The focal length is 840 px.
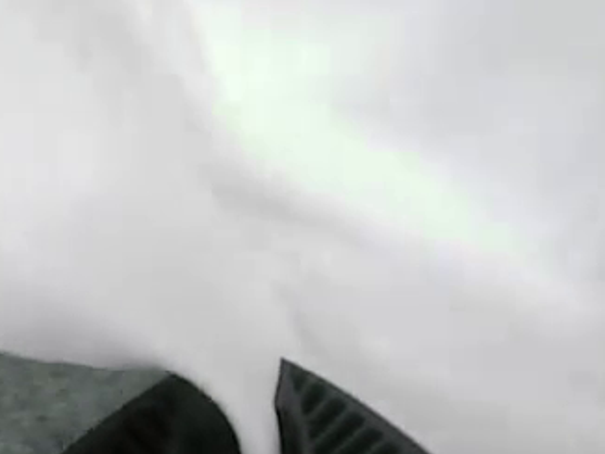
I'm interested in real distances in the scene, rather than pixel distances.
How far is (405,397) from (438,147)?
4.8 centimetres

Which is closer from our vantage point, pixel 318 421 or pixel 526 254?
pixel 318 421

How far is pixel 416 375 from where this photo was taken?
0.519 feet

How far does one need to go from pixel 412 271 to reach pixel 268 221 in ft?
0.09

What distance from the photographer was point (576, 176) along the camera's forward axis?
15.2 centimetres

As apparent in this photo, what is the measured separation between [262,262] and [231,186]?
0.01m

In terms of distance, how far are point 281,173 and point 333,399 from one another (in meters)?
0.04

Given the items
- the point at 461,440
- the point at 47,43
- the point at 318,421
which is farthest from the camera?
the point at 461,440

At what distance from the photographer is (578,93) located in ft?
0.48

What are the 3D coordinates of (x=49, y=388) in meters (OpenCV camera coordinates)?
(-0.051, 0.032, 0.167)

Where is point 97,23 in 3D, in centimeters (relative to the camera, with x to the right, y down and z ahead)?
(-3.3, -3.3, 13.8)

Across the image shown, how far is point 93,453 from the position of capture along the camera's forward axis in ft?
0.34

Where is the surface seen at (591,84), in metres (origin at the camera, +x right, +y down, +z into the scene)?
(0.049, -0.024, 0.147)

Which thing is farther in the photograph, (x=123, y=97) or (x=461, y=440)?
(x=461, y=440)

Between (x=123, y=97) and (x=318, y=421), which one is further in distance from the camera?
(x=123, y=97)

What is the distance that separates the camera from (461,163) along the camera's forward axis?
0.489ft

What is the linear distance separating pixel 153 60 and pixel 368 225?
0.05 metres

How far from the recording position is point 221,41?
0.14m

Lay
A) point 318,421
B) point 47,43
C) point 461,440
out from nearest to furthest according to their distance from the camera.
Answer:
point 318,421 < point 47,43 < point 461,440

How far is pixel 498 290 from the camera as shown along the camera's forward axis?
0.510 feet

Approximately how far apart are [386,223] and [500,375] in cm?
3.8

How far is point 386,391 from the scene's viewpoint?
15.8cm

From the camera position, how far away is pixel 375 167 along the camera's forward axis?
14.7 centimetres
